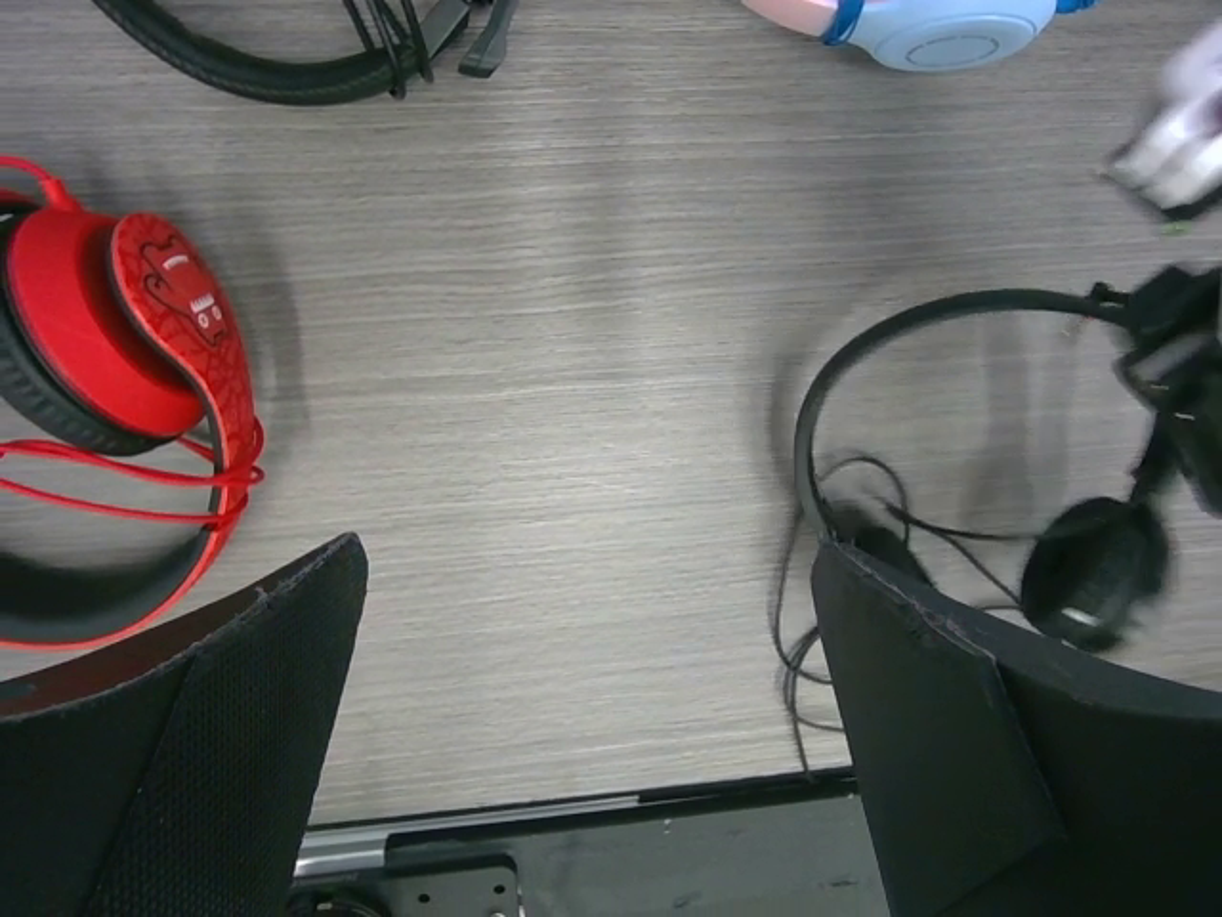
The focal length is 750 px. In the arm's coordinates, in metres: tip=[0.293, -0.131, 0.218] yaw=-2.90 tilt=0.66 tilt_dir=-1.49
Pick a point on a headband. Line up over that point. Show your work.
Headband: pixel (898, 318)
Where the gripper would land: (544, 403)
Gap right in the picture ≈ 0.164 m
Gap up in the picture ≈ 0.040 m
Picture right, in the arm's axes = (cos(yaw), sin(yaw)) = (cos(-2.90), sin(-2.90)) = (-0.971, -0.239)
Picture up, in the arm's axes = (-sin(yaw), cos(yaw)) = (0.239, -0.971)
Move = gap right × picture right + gap up × picture up = 0.164 × (-0.971, -0.239) + 0.040 × (0.239, -0.971) = (-0.150, -0.078) m
New position = tip + move = (0.293, -0.131) + (-0.150, -0.078) = (0.143, -0.209) m
Distance to move = √((-0.150)² + (-0.078)²) = 0.169 m
Lined up before the move (within 0.02 m)? 0.169 ≥ 0.02, so no
